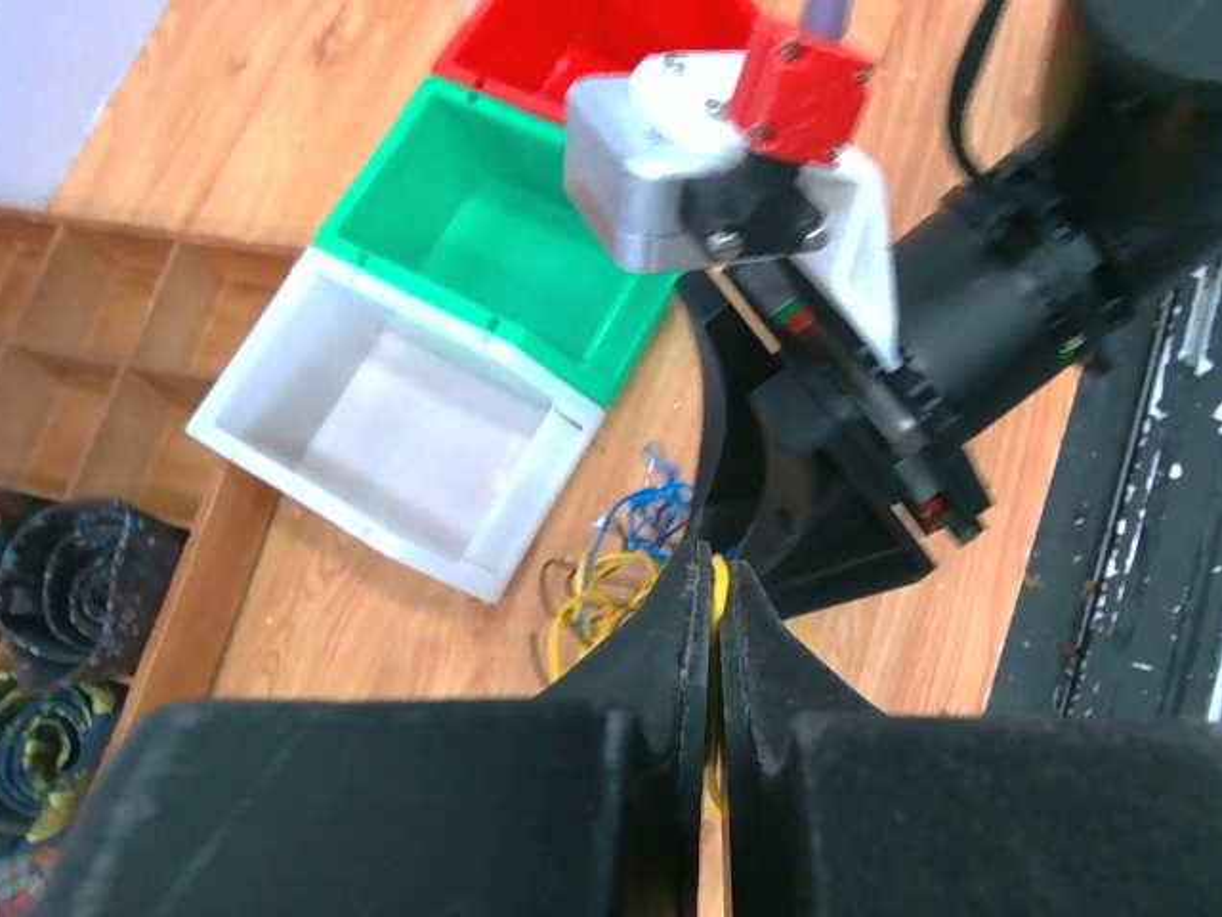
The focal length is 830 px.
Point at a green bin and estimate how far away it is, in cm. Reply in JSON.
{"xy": [453, 220], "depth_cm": 53.1}
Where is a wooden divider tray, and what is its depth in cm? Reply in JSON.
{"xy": [71, 319], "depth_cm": 52.7}
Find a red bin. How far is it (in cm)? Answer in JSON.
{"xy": [527, 46], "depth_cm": 51.9}
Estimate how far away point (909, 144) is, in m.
0.508
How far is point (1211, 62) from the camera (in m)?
0.132
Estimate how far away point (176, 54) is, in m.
0.606
